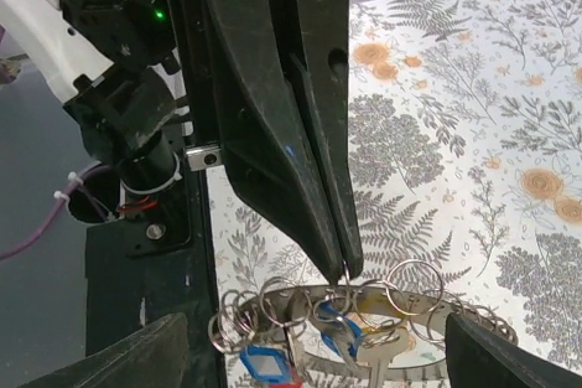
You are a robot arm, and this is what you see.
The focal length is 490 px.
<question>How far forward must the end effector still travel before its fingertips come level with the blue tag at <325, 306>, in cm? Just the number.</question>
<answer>2.9</answer>
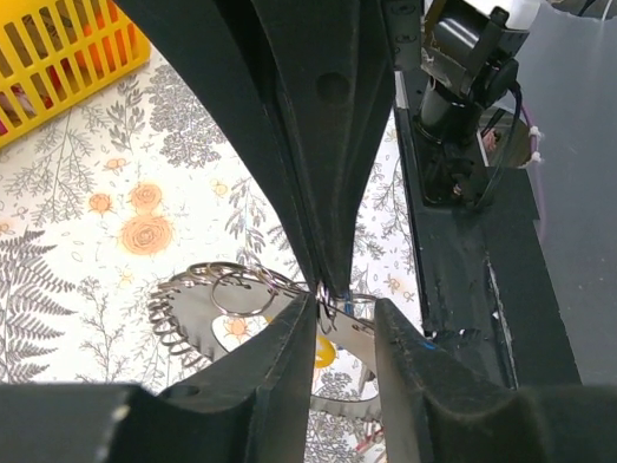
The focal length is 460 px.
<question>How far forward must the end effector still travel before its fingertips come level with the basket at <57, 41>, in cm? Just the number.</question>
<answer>31.5</answer>
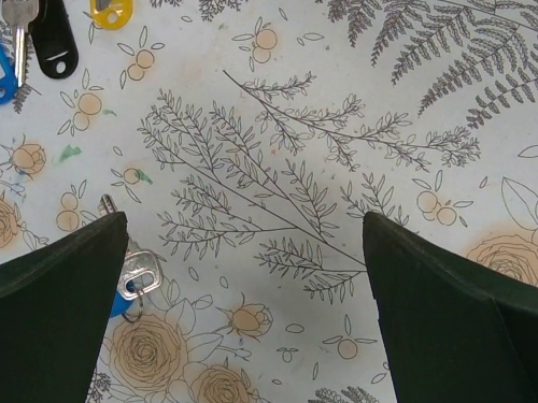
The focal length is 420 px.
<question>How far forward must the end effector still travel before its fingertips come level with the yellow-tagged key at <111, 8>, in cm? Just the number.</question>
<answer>11.6</answer>
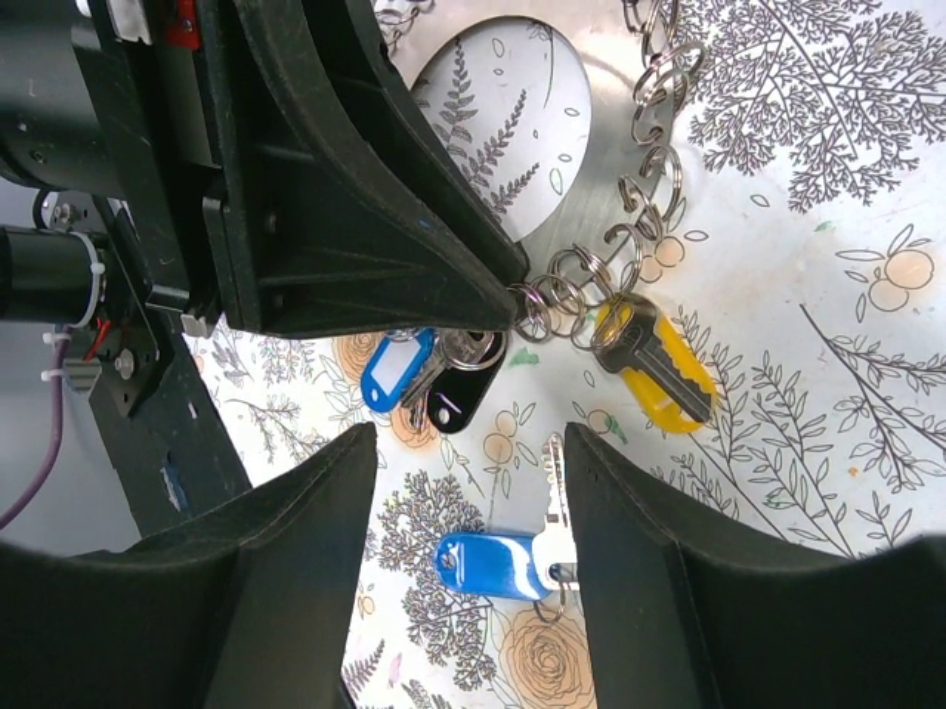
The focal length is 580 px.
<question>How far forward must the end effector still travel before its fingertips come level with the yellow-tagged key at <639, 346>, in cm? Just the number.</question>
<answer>3.3</answer>
